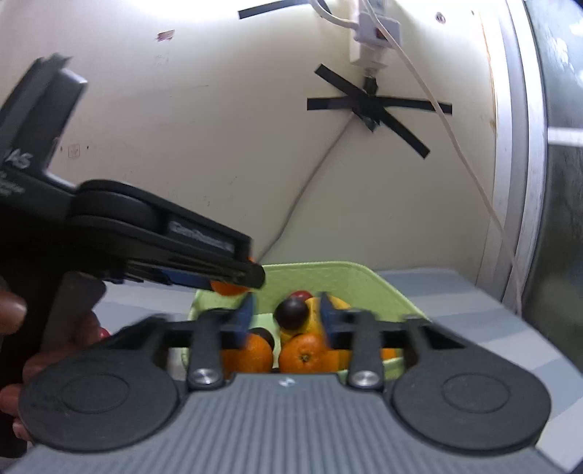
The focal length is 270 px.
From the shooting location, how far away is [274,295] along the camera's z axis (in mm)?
294

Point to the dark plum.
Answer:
[290,313]

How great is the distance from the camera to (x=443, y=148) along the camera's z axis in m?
0.362

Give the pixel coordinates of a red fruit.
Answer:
[104,333]

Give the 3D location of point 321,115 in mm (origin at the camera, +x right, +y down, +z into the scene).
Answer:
(53, -167, 357)

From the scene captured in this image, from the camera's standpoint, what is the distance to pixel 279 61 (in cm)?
33.5

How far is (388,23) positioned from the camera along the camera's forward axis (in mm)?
254

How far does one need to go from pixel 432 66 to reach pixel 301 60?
212mm

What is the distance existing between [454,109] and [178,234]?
443 millimetres

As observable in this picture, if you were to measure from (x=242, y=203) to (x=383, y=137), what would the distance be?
23.0 cm

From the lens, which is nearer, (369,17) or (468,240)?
(369,17)

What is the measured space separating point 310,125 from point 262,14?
19.9cm

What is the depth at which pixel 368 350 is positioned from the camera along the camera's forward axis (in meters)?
0.068

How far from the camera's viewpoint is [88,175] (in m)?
0.386

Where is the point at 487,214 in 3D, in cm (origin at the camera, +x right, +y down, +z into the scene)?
(36.5, -3.4, 38.9)

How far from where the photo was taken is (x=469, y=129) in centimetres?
34.9

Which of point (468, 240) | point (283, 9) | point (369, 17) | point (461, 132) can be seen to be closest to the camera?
point (369, 17)

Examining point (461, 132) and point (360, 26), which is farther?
point (461, 132)

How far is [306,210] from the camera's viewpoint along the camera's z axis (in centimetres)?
39.7
